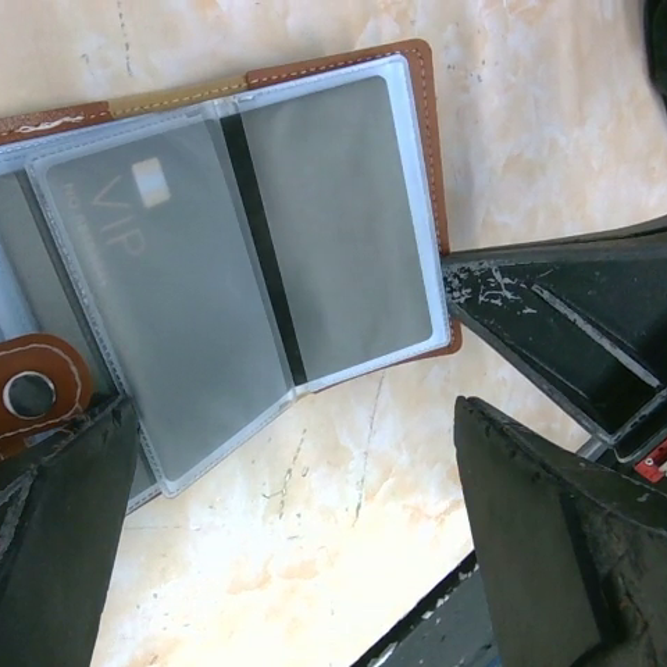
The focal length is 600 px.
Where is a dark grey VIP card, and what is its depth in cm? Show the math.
Location: (143, 202)
Opposite edges: (122, 145), (235, 442)
Size in the image = sqrt((235 - 122)^2 + (442 - 145)^2) = 318 px
Actual size ≈ 8.6 cm
Distance = focal length * actual size / size in the image = 600 * 8.6 / 318 = 16.2 cm
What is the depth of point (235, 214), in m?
0.169
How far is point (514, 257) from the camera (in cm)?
19.2
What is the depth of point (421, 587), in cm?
27.0
